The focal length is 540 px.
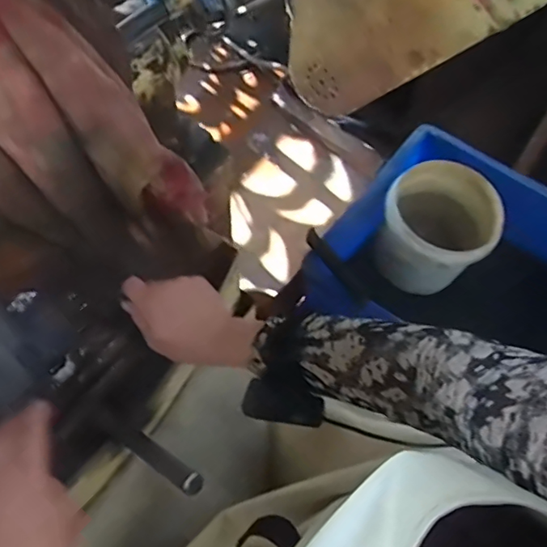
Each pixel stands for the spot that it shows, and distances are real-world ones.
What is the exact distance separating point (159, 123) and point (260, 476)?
55.1 centimetres

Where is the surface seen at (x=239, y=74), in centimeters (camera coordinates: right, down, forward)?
(-13.1, -76.0, 203.8)

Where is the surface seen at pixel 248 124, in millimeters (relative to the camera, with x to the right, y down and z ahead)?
(-92, -537, 1923)

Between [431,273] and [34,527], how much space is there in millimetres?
592

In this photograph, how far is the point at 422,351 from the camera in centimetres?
41.0

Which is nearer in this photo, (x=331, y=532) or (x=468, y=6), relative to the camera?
(x=331, y=532)

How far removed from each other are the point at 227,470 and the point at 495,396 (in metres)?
0.41

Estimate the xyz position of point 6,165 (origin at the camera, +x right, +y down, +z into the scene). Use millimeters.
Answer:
(-269, -109, 540)

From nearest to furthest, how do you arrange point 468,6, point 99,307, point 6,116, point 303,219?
point 6,116, point 99,307, point 468,6, point 303,219

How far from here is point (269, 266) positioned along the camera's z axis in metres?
1.65

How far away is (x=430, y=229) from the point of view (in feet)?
2.89

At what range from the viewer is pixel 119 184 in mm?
637

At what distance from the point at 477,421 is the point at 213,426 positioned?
1.287ft

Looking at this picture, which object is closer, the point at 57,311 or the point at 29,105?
the point at 29,105

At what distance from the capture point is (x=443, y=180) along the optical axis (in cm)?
80.2

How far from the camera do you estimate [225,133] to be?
1.87 meters

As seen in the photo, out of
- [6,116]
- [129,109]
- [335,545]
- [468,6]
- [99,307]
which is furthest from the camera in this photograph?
[468,6]

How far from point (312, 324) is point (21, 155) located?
344 mm

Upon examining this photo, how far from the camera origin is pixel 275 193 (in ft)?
5.83

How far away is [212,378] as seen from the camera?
666 millimetres

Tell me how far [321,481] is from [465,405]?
0.27 meters

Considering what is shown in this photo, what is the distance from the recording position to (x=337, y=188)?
1804mm

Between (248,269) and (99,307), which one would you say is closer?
(99,307)
